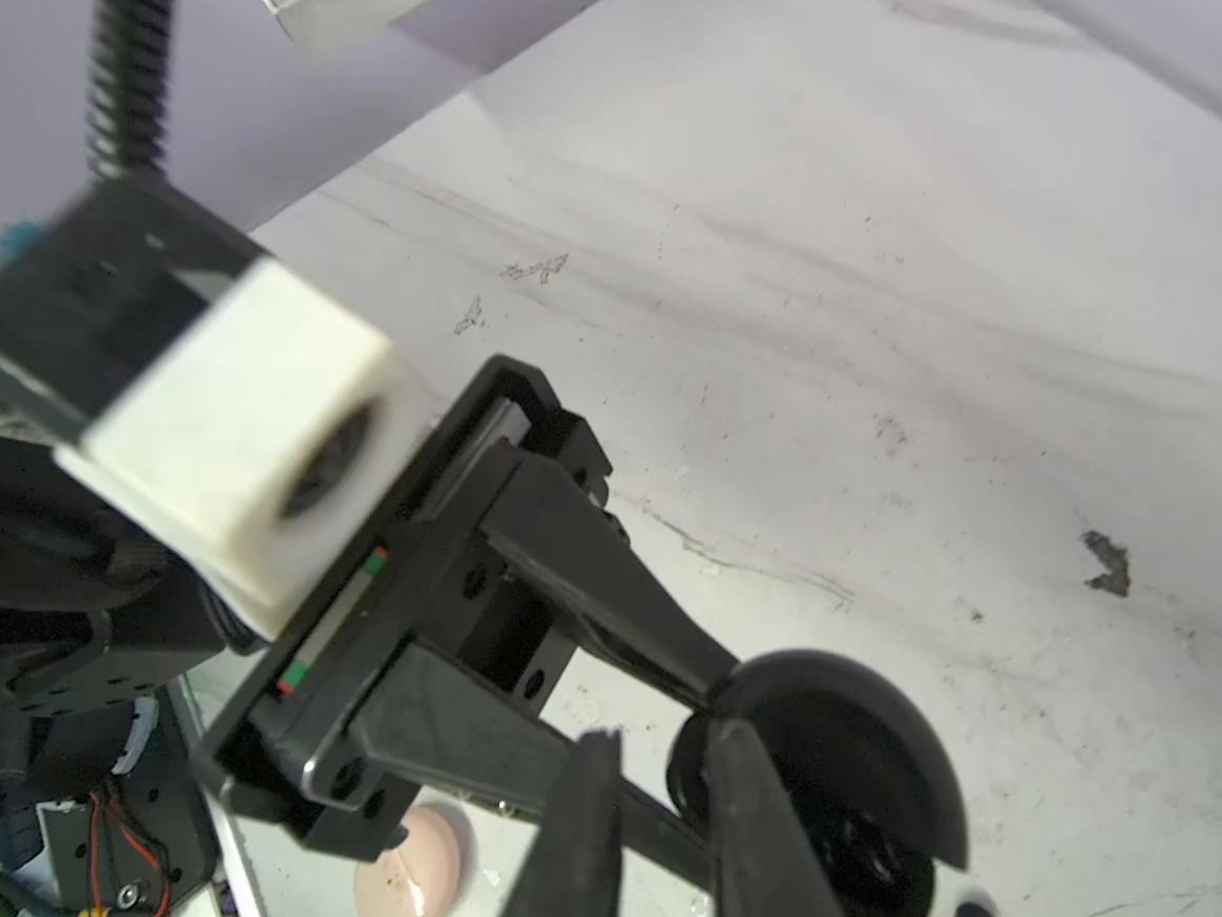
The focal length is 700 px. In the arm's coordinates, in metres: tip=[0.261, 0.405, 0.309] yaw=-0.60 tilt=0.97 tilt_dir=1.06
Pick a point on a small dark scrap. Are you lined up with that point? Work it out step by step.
Small dark scrap: at (1113, 557)
Spot straight below the gripper: (663, 769)
Gap right in the image ≈ 0.201 m
Gap up in the image ≈ 0.098 m
Image right, in the arm's axes = (cos(yaw), sin(yaw)) = (cos(-0.60), sin(-0.60)) = (0.825, -0.565)
Image up, in the arm's axes = (-sin(yaw), cos(yaw)) = (0.565, 0.825)
Move = gap right · image right + gap up · image up = 0.201 · (0.825, -0.565) + 0.098 · (0.565, 0.825) = (0.221, -0.033) m
Target = tip + move = (0.261, 0.405) + (0.221, -0.033) = (0.482, 0.372) m
Distance to move = √(0.221² + (-0.033)²) = 0.223 m
Lined up (within 0.02 m)? 0.223 ≥ 0.02, so no
